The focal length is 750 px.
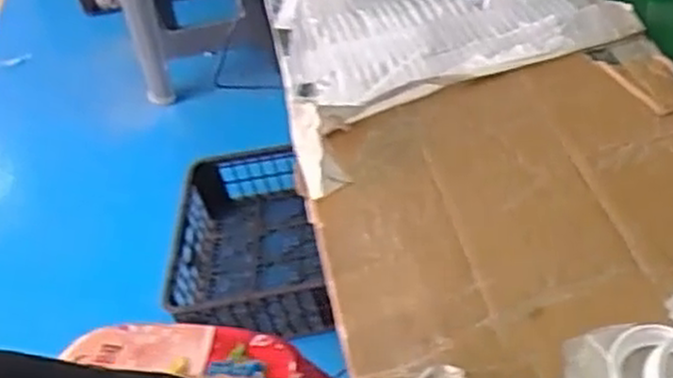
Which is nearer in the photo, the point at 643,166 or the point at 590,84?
the point at 643,166

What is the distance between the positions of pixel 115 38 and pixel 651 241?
1567 millimetres

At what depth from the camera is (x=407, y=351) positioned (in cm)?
47.4

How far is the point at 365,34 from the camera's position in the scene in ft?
2.376

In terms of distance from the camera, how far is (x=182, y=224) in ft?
4.732

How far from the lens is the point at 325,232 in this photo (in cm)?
55.8

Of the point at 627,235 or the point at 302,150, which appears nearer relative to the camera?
the point at 627,235

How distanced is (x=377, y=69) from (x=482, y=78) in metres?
0.095

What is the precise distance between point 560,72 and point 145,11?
109.2 centimetres

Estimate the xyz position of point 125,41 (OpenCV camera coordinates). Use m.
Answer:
(-0.462, -0.341, 1.829)

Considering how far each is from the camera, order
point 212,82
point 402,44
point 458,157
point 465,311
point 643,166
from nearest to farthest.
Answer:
point 465,311 → point 643,166 → point 458,157 → point 402,44 → point 212,82

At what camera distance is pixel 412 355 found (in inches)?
18.57

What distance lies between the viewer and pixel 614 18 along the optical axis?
0.660 metres

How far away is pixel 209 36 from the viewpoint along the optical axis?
1.727m

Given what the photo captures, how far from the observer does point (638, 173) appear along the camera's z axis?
54.2 centimetres

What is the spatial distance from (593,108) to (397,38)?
0.655ft

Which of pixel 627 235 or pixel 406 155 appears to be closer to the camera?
pixel 627 235

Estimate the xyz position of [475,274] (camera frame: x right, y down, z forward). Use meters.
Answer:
(0.095, 0.059, 0.508)

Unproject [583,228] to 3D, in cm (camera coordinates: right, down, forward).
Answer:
(17.6, 2.9, 51.8)

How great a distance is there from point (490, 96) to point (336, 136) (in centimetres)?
13.6

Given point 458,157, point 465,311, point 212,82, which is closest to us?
point 465,311

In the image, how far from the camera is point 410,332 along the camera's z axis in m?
0.484

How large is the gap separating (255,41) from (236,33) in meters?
0.051
